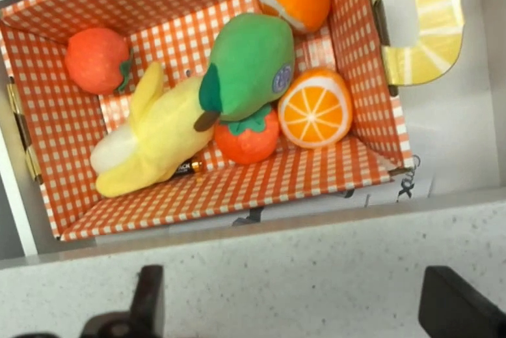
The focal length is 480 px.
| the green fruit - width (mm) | 65 |
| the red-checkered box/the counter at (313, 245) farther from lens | red-checkered box |
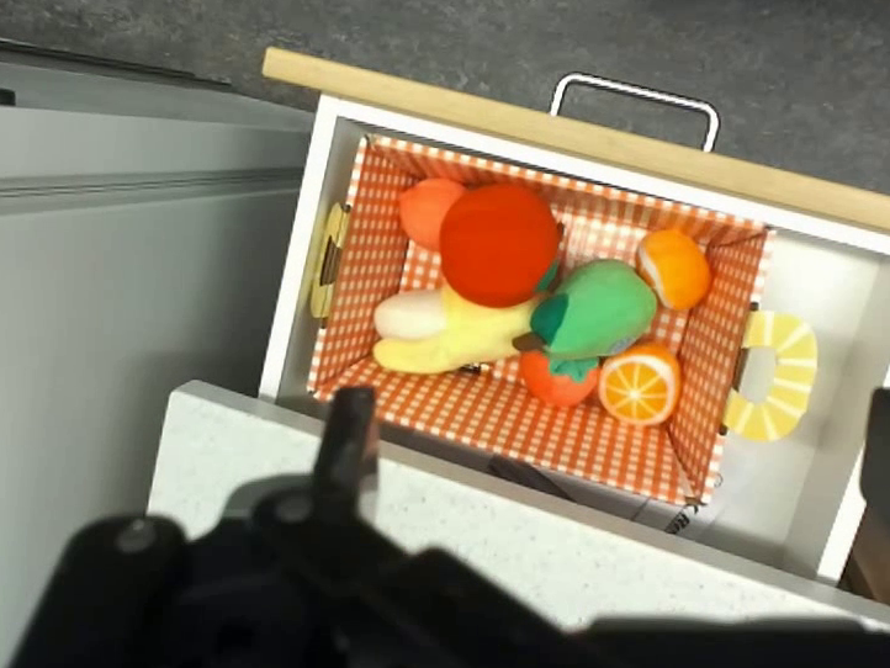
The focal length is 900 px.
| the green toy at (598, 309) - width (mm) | 78 |
